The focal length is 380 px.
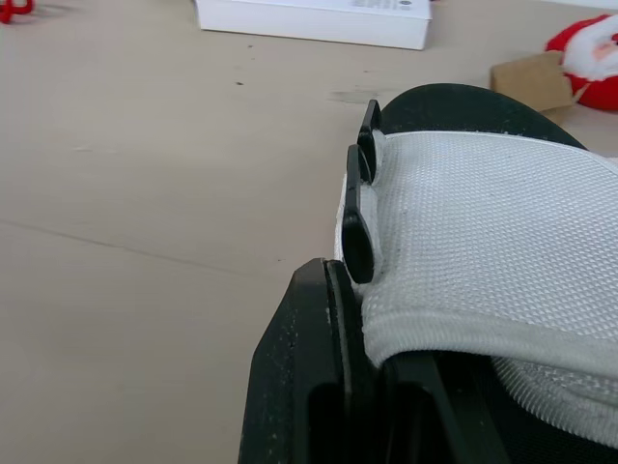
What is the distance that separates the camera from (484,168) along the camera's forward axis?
0.108 meters

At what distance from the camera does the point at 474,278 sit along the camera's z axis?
0.072 metres

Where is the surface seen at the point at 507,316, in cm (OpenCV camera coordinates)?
(3.5, 1.4, 6.5)

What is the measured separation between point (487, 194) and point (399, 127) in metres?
0.048

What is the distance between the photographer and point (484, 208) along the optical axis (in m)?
0.093

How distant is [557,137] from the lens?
0.140 metres

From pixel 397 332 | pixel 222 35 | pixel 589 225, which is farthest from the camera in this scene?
pixel 222 35

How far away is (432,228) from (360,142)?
1.72 inches

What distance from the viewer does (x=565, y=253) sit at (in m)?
0.081

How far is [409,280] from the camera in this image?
7.0cm

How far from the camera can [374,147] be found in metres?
0.111

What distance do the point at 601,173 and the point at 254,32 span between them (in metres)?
0.233

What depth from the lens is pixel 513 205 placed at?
3.74 inches

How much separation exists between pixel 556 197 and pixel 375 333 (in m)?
0.072

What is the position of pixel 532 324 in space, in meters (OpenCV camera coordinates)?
(0.039, 0.015, 0.065)

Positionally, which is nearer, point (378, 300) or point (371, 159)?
point (378, 300)

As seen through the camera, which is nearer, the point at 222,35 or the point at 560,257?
the point at 560,257

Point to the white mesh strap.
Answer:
[482, 223]
